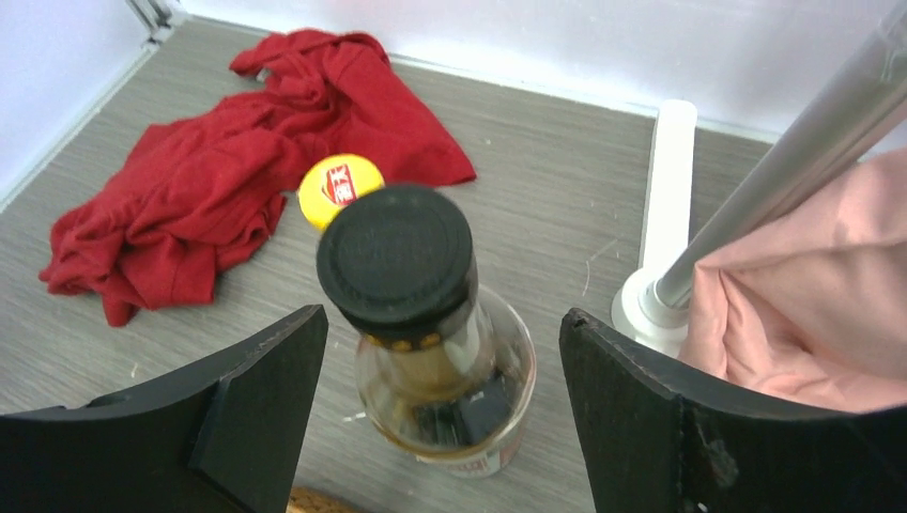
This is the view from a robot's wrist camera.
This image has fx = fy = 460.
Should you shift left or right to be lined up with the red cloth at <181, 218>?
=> left
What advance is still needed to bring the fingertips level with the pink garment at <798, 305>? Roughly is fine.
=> 26 millimeters
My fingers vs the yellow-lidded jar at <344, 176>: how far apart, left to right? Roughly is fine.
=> left 36 millimeters
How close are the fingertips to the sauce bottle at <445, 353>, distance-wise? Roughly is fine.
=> 43 millimeters
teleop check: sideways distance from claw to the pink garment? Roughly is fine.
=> right 150 millimeters
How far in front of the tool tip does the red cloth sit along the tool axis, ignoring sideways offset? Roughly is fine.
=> 178 millimeters
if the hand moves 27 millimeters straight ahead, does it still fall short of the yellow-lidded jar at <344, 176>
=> yes
